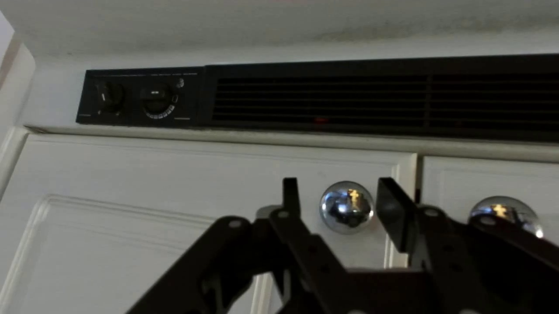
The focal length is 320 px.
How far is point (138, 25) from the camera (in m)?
0.258
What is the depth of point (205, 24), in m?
0.241
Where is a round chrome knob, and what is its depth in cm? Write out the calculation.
Pixel: (347, 207)
Edge pixels: (321, 218), (370, 194)
Apparent size = sqrt((370 - 321)^2 + (218 - 194)^2) = 55 px
True size: about 3.2 cm
Distance = focal length * true size / apparent size = 320 * 3.2 / 55 = 18.6 cm
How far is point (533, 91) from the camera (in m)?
0.180
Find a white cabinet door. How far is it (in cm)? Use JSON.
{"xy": [131, 174], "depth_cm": 27.0}
